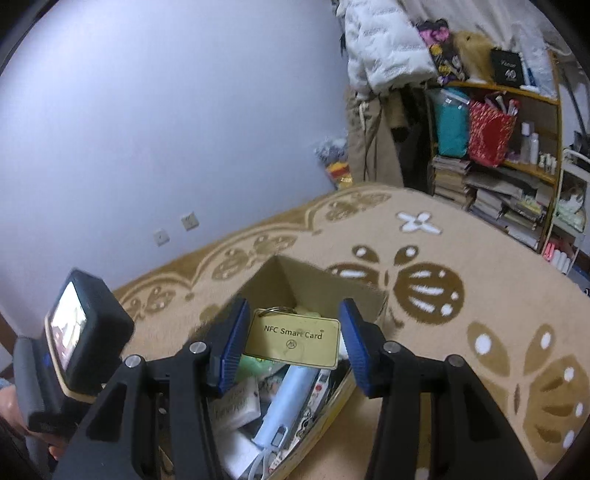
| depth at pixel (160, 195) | 108.2 cm |
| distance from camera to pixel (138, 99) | 79.0 cm |
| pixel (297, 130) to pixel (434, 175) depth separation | 23.6 cm |
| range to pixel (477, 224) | 36.5 cm |
